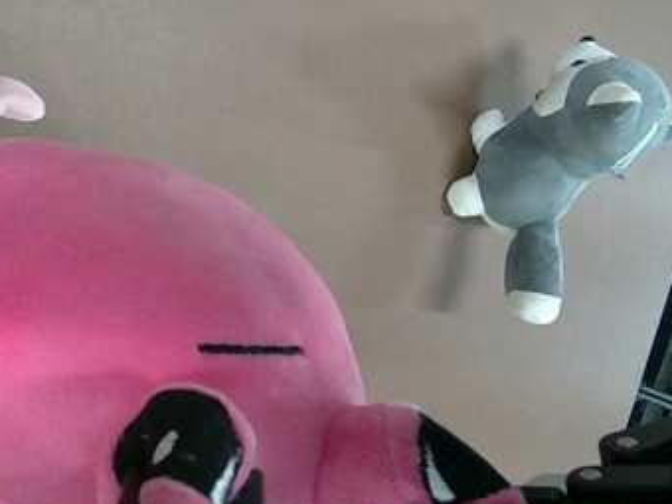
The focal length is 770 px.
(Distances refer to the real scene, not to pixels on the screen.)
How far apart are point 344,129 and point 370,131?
0.104 feet

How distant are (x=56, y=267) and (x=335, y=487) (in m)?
0.081

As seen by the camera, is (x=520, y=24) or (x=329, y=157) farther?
(x=520, y=24)

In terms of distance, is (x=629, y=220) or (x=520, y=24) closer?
(x=520, y=24)

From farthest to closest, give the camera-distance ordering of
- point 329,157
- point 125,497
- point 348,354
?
point 329,157
point 348,354
point 125,497

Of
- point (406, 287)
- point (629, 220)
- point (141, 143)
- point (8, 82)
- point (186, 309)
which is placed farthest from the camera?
point (629, 220)

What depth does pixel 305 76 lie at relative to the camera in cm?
62.9

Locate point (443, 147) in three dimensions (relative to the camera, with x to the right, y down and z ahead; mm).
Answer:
(102, -102, 763)

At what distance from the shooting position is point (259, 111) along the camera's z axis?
607 millimetres

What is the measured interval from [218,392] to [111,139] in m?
0.395

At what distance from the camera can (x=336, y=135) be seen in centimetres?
66.7

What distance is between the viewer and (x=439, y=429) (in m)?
0.182

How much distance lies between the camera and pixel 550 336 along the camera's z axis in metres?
0.971

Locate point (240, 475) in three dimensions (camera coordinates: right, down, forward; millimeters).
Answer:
(-19, 43, 147)

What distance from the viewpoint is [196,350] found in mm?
171

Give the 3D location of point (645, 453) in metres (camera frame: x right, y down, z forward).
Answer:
(0.089, 0.059, 0.235)

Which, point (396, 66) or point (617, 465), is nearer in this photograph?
point (617, 465)

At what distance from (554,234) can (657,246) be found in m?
0.399

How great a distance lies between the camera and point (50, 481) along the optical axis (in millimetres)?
159

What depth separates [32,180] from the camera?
0.596 feet

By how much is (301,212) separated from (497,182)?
20.9 cm

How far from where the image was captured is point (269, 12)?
593mm

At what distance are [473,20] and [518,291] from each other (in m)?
0.263
